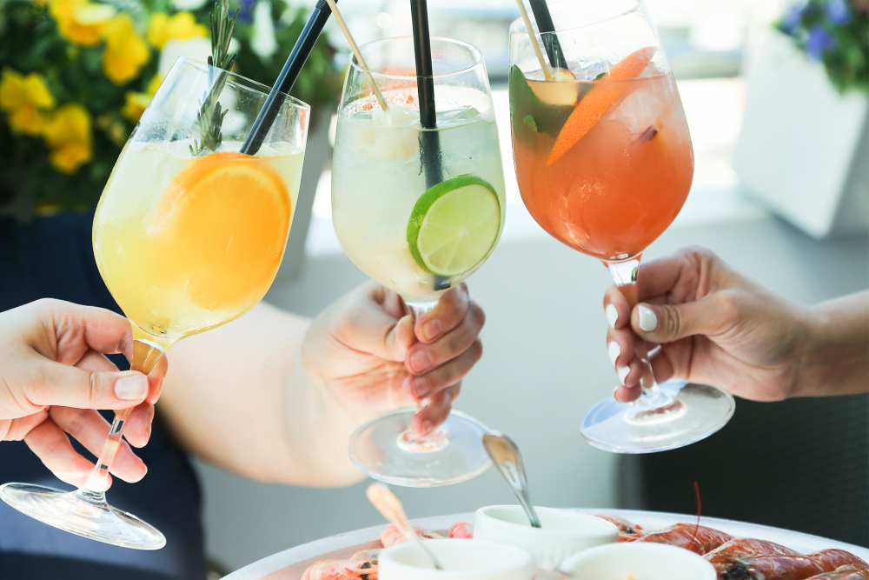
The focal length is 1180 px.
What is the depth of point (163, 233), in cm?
52.8
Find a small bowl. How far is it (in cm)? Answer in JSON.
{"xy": [545, 538], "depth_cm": 50.3}
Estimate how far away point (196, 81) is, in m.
0.54
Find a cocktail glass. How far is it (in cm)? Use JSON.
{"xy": [419, 221], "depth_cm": 57.6}
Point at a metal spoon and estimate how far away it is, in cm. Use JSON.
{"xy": [511, 470], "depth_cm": 57.4}
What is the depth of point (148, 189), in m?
0.53
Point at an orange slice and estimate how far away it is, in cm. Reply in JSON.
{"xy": [225, 227], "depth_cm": 53.6}
